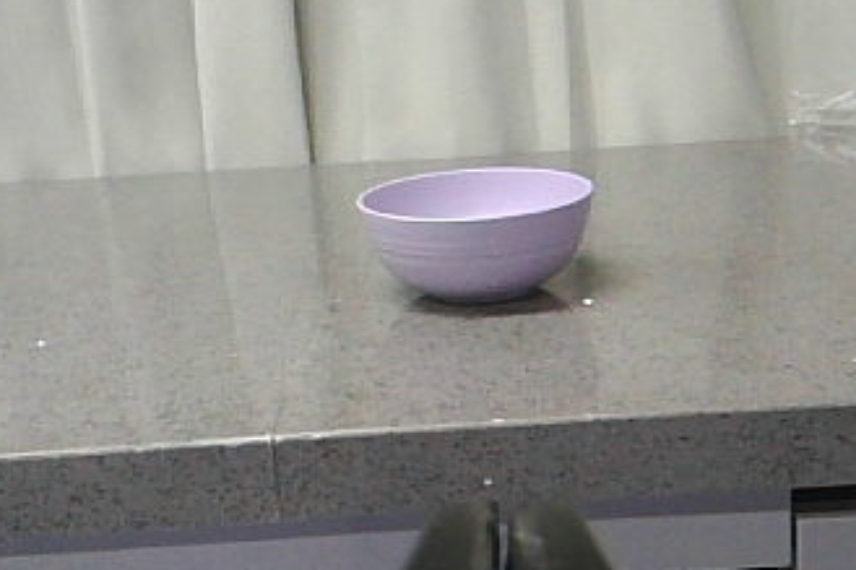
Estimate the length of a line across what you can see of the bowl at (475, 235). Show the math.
Physical size ~ 11.2 cm
Endpoints: (376, 244), (583, 226)
Size in pixels = sqrt((583 - 376)**2 + (244 - 226)**2) = 208 px
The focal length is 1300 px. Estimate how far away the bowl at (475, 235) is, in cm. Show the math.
Distance = focal length * physical size / size in pixels = 1300 * 11.2 / 208 = 70.0 cm
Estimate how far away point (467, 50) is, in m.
1.152
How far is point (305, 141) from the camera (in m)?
1.162
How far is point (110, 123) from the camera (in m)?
1.158
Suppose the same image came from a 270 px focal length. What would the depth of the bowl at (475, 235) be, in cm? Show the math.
Distance = focal length * physical size / size in pixels = 270 * 11.2 / 208 = 14.5 cm
